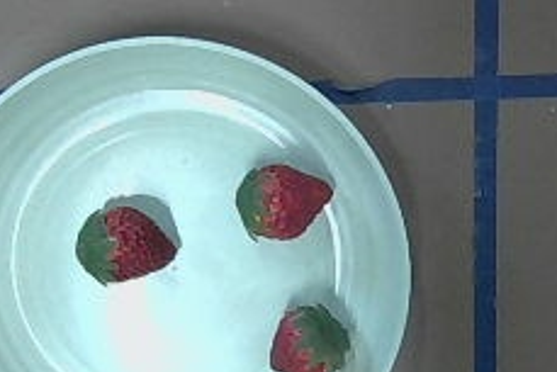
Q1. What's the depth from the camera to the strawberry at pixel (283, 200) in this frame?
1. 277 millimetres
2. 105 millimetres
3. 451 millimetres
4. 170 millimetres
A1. 3.

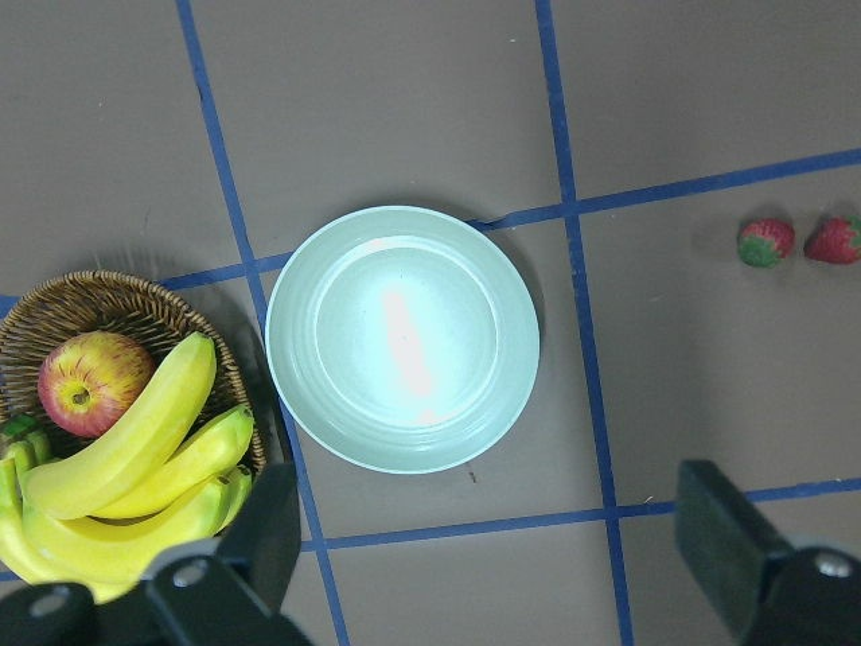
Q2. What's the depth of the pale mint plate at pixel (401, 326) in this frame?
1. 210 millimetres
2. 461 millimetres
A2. 2.

